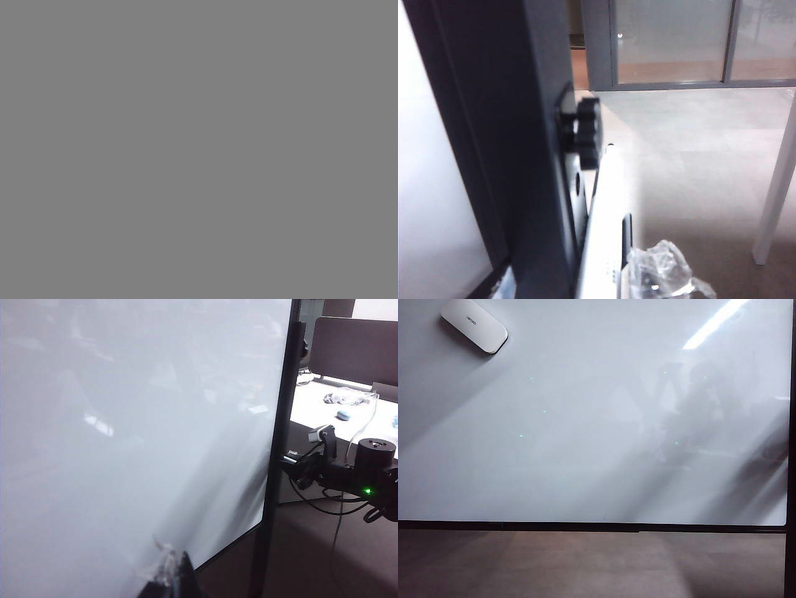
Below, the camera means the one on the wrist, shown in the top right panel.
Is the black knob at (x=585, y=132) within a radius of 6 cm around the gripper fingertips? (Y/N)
Y
